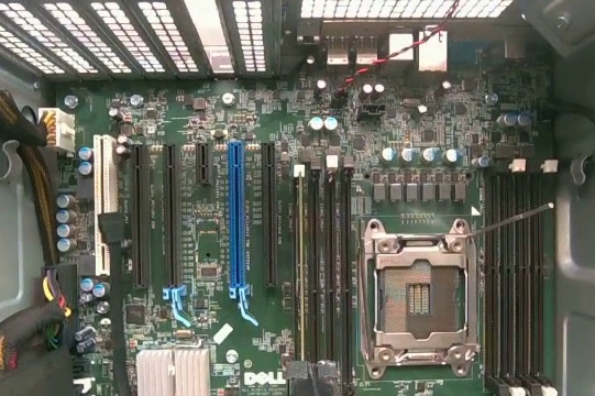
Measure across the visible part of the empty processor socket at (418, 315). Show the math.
Real size ≈ 8.3 cm
Edge pixels: (416, 234), (420, 364)
Size in pixels = √((420 - 416)² + (364 - 234)²) = 130 px
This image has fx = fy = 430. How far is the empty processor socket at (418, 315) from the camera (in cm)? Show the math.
Depth = focal length · real size / size in pixels = 430 · 8.3 / 130 = 27.5 cm
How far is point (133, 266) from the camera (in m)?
0.270
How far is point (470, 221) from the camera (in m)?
0.280
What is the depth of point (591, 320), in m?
0.253
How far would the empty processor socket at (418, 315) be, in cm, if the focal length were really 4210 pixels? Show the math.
Depth = focal length · real size / size in pixels = 4210 · 8.3 / 130 = 268.8 cm
